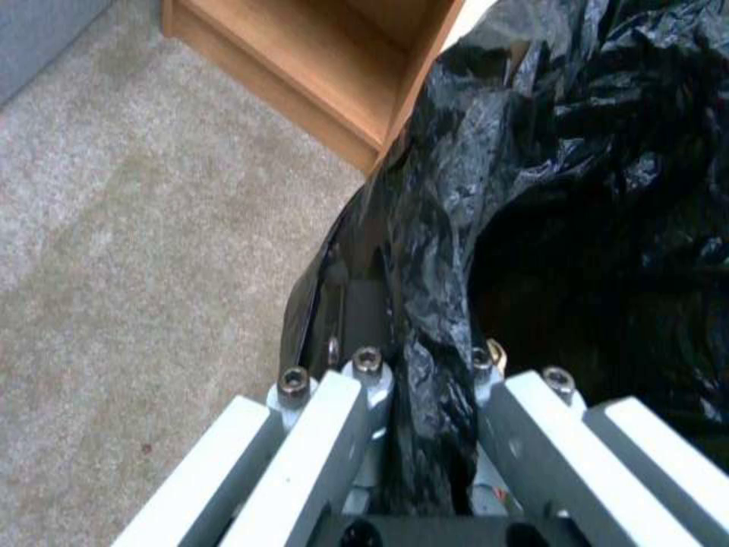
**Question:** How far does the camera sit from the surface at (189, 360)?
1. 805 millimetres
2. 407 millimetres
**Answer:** 2

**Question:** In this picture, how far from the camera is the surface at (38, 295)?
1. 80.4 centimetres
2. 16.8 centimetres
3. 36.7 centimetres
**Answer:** 3

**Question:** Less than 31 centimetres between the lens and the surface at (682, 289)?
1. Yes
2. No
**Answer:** 1

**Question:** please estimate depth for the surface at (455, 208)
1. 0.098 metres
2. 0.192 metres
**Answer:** 1

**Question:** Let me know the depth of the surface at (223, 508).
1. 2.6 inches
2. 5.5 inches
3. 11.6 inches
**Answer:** 1

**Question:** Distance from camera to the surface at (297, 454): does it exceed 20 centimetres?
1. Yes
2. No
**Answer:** 2

